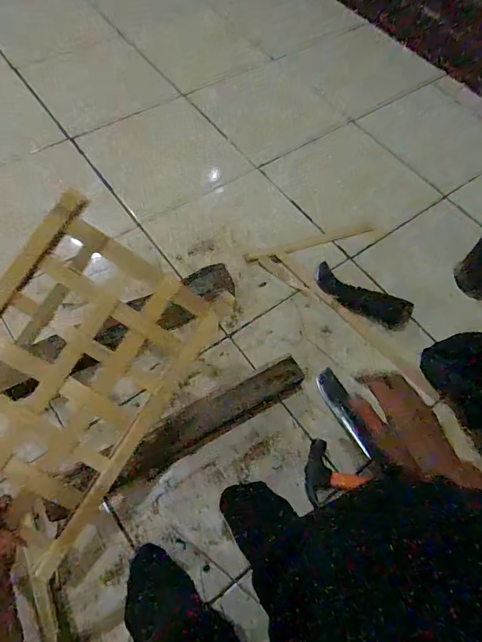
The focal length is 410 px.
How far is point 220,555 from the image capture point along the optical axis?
1.810ft

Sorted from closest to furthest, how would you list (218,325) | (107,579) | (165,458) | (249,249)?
(107,579) → (165,458) → (218,325) → (249,249)

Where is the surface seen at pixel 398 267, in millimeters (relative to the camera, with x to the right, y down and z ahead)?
(336, -114, 874)

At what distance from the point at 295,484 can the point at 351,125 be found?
2.501 feet

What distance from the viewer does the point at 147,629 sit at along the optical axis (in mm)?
500

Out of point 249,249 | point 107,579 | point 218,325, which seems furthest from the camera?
point 249,249

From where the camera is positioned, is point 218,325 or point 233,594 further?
point 218,325

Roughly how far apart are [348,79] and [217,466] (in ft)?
2.84

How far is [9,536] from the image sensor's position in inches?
16.82

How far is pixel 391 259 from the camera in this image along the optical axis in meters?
0.88

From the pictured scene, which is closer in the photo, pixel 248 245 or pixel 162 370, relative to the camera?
pixel 162 370

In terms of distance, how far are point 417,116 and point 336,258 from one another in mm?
411

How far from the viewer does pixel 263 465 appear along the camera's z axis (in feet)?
2.00

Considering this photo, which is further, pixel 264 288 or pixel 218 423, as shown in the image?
pixel 264 288

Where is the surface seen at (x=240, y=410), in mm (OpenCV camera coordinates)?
(-2, 143, 641)

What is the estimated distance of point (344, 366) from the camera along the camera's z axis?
700mm

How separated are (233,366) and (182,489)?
0.20 m

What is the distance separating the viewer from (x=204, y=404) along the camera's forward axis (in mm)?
641

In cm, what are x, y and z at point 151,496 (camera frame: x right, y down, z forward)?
(-12.8, 25.2, 57.7)

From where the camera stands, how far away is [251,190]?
86.1cm

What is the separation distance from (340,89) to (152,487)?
0.90 m

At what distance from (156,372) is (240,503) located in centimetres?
23.3

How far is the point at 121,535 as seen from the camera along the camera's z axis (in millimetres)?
548
